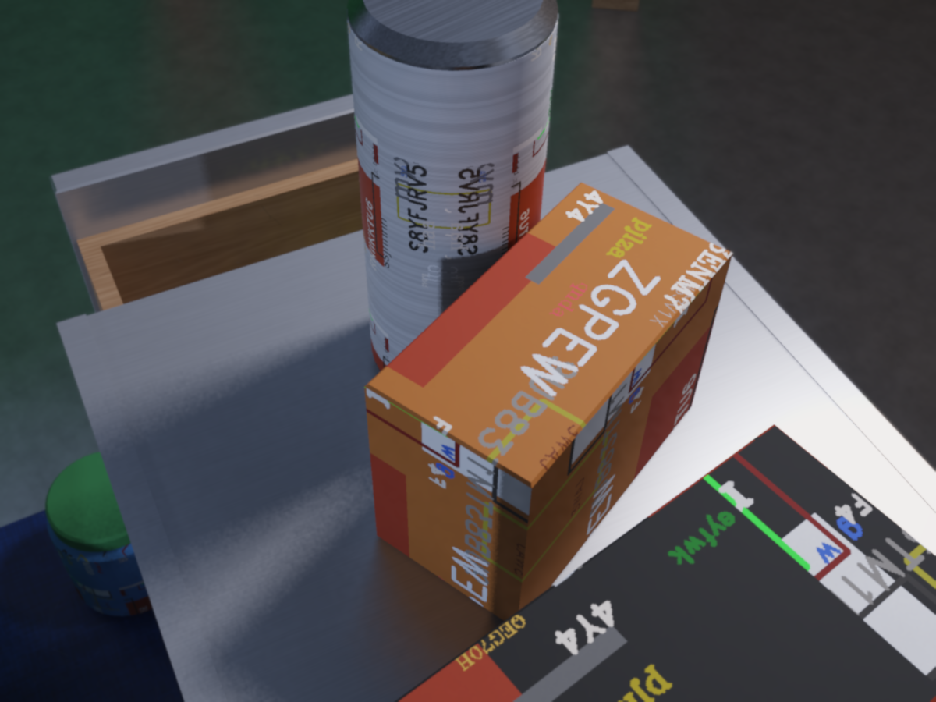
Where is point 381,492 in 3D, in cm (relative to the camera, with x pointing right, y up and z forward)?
(-2.4, -3.9, 30.4)

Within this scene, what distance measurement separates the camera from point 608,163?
17.42 inches

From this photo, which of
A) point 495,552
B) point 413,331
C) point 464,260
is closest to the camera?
point 495,552

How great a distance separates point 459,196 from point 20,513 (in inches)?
74.01

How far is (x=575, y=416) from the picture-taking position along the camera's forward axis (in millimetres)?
267

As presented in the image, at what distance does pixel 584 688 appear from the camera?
0.700ft

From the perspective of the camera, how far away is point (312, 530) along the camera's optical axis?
32.6 centimetres

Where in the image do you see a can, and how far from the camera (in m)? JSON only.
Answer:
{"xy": [445, 147], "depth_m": 0.277}

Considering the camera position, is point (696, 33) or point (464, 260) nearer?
point (464, 260)

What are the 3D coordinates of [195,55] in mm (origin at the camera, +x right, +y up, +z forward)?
(-721, 780, 2915)

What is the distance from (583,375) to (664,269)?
46 mm

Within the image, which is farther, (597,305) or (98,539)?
(98,539)

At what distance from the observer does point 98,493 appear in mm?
776

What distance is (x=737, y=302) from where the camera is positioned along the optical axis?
15.42 inches

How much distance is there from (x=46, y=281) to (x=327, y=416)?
2.174m

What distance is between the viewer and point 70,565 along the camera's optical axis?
2.552ft

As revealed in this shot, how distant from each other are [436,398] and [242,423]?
0.343 ft

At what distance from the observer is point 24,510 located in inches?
77.38
